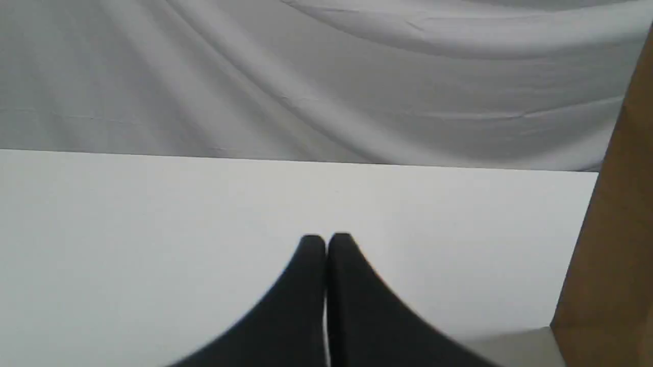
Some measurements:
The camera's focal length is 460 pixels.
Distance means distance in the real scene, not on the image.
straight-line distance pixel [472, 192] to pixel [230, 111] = 0.80 m.
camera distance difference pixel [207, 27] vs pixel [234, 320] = 0.77 m.
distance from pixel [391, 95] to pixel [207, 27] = 0.50 m.
